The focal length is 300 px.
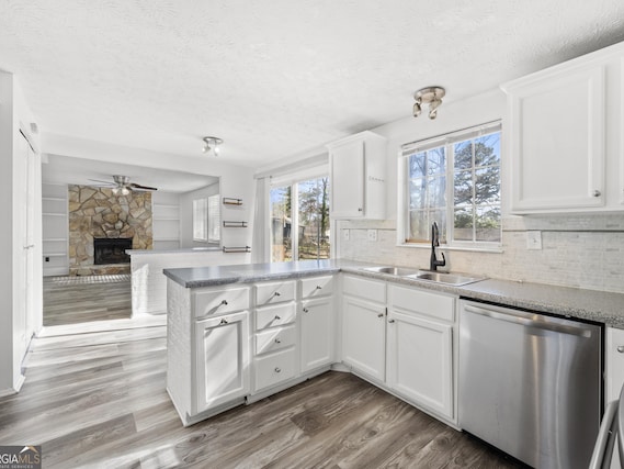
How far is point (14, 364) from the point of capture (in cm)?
229

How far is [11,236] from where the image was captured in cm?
224

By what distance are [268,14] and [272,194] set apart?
3618 millimetres

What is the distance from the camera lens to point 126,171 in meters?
5.42

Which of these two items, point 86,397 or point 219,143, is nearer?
point 86,397

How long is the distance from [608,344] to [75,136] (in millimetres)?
4963

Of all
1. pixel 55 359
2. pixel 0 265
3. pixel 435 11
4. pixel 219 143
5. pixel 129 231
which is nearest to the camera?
pixel 435 11

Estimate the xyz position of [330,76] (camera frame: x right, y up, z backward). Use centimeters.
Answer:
(13, 111, -208)

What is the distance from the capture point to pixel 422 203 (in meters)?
2.75

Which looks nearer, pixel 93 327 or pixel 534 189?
pixel 534 189

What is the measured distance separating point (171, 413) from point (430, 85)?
9.62 ft

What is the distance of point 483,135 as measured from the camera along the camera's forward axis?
2.28 metres

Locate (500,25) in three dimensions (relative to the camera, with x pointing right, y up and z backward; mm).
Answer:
(985, 1086, -1517)

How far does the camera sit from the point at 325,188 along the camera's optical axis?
13.5ft

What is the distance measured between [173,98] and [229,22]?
118 centimetres

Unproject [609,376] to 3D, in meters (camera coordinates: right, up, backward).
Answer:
(1.27, -0.60, -1.22)

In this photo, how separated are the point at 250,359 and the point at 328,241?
2.14 metres

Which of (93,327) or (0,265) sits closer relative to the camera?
(0,265)

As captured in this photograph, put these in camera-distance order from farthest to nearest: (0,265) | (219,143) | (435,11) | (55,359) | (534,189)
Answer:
(219,143) > (55,359) > (0,265) > (534,189) > (435,11)

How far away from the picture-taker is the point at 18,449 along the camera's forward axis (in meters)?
1.70

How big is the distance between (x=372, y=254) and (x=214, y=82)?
2098 mm

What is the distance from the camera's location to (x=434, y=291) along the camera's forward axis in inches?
73.8

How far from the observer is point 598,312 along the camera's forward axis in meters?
1.25
